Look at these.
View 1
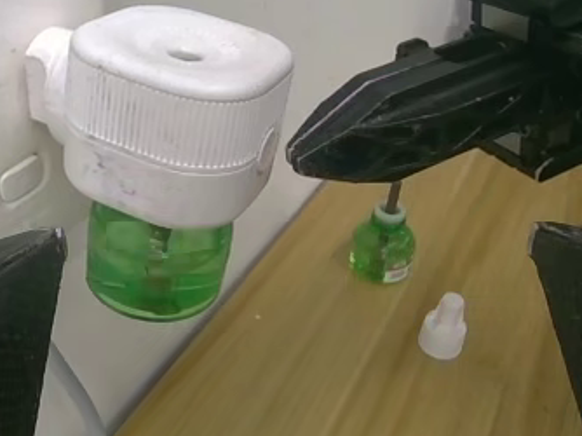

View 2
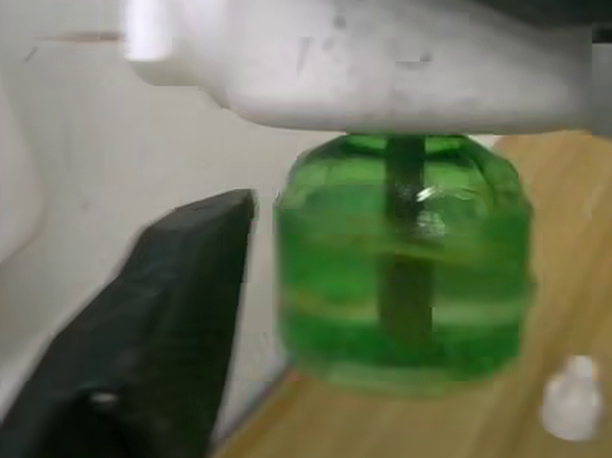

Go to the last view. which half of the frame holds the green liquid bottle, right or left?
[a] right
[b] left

[a] right

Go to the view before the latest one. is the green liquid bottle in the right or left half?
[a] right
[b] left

[b] left

